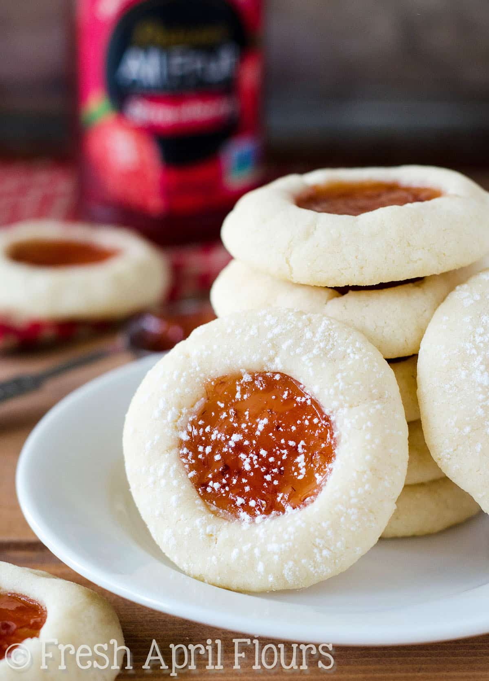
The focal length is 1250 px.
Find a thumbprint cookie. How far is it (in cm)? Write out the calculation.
Pixel: (267, 449)
Endpoints: (164, 551), (373, 347)
Size in the image = √((373 - 164)² + (551 - 347)²) = 292 px
Actual size ≈ 5.7 cm
Distance from the camera = focal length · actual size / size in the image = 1250 · 5.7 / 292 = 24.4 cm
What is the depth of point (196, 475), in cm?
24.7
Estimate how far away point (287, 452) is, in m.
0.243
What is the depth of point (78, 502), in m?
0.265
